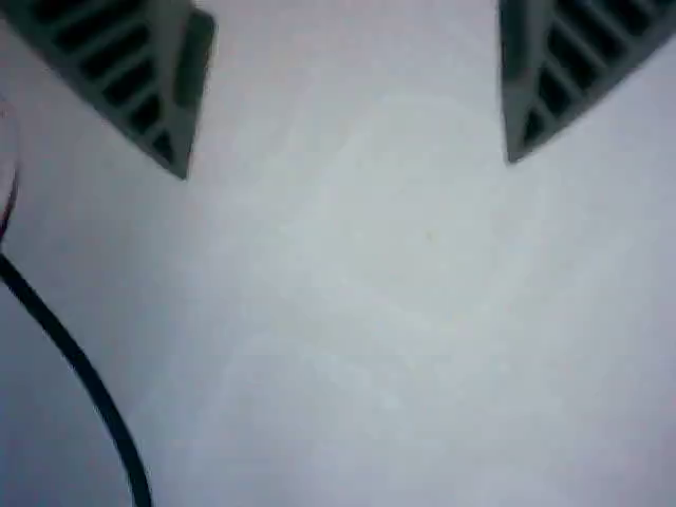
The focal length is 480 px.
Input: What's the depth to point (404,260)?
Output: 26.1cm
Input: What's the depth to point (32,117)?
Output: 22.6cm
Input: What's the depth to point (575,212)?
Output: 27.3cm
